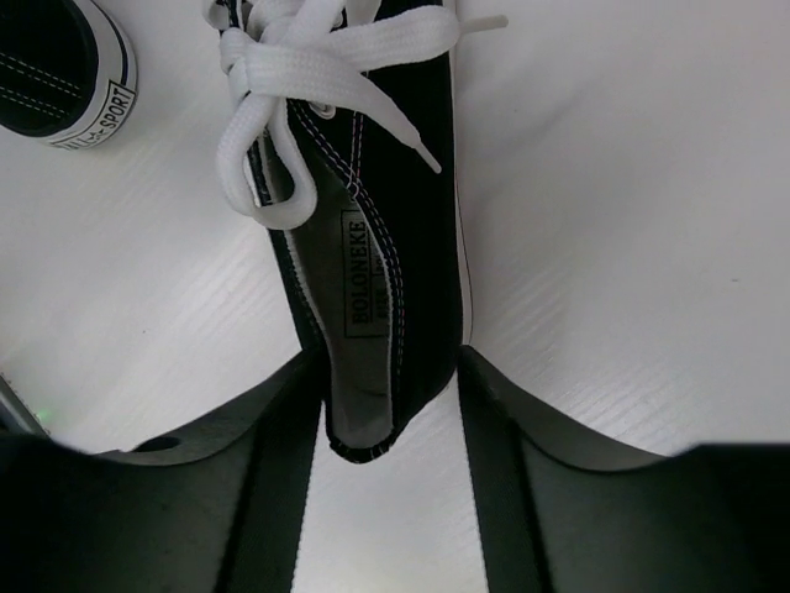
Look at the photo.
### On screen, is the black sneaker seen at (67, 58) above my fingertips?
yes

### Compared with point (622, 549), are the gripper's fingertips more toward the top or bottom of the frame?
top

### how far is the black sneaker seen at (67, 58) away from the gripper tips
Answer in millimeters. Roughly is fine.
170

